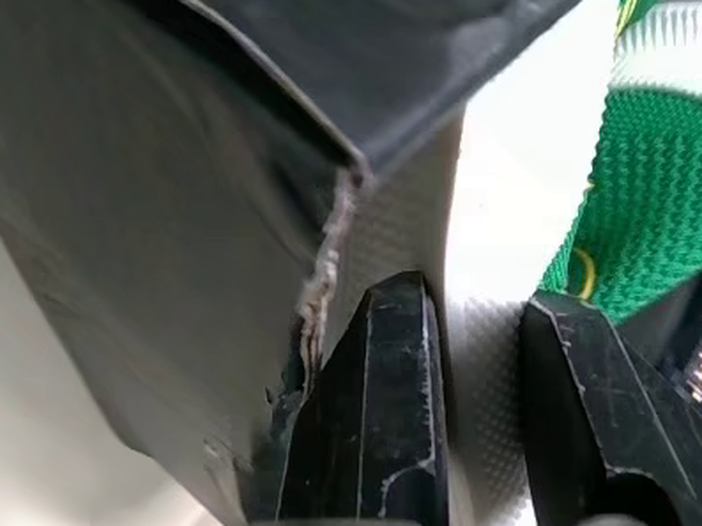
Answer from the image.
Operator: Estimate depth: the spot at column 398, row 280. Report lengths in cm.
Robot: roughly 8.8 centimetres
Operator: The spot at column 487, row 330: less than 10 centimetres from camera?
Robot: yes
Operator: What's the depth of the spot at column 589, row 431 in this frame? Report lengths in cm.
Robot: roughly 6.4 centimetres
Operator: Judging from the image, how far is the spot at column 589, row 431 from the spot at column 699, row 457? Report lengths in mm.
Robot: roughly 10 millimetres
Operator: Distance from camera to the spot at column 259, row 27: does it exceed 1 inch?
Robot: yes
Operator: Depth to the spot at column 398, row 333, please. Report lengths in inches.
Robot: roughly 3.0 inches
